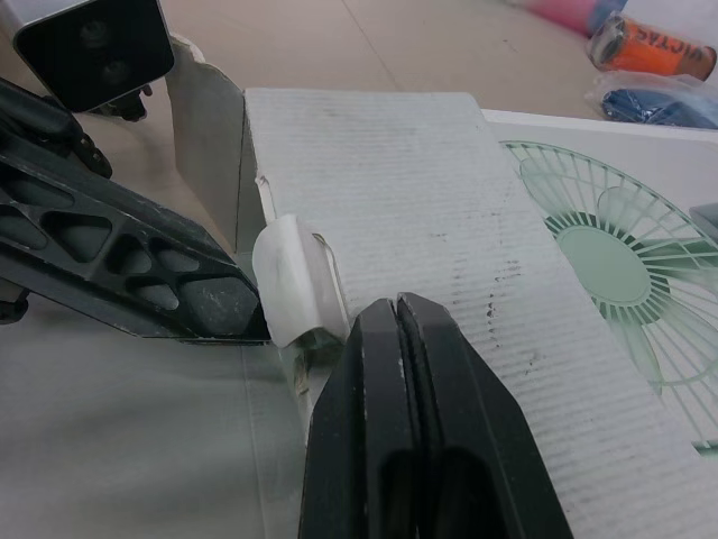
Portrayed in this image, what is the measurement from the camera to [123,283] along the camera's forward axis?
0.096 meters

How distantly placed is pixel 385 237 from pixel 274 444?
0.081 metres

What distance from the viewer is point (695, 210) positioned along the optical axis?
6.20 inches

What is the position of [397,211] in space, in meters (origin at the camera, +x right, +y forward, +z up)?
(0.011, 0.121, 0.017)

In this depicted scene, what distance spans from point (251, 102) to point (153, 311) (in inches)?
2.62

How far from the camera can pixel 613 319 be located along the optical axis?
0.118 metres

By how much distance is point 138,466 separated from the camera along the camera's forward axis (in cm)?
13.3

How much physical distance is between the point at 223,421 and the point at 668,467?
0.406 feet

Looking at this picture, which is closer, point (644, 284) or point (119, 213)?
point (119, 213)

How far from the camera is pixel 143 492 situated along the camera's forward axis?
0.130m

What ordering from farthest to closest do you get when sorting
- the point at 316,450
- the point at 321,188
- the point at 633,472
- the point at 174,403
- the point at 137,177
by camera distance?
the point at 137,177 > the point at 174,403 > the point at 321,188 > the point at 633,472 > the point at 316,450

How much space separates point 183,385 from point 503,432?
0.121m

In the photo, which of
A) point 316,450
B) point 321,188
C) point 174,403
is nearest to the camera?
point 316,450

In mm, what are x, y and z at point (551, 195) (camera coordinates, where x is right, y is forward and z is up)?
(63, 143, 26)

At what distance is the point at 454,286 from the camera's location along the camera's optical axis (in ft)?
0.362

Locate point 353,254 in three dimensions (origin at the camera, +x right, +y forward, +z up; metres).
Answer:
(-0.001, 0.109, 0.005)

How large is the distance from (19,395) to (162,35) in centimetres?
12.1

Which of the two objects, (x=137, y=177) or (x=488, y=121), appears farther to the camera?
(x=137, y=177)

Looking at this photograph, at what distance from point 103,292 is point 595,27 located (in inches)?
22.94

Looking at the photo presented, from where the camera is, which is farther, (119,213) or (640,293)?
(640,293)

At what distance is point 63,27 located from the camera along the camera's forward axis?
115mm

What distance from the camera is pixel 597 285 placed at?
0.124 metres

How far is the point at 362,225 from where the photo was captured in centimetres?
11.5
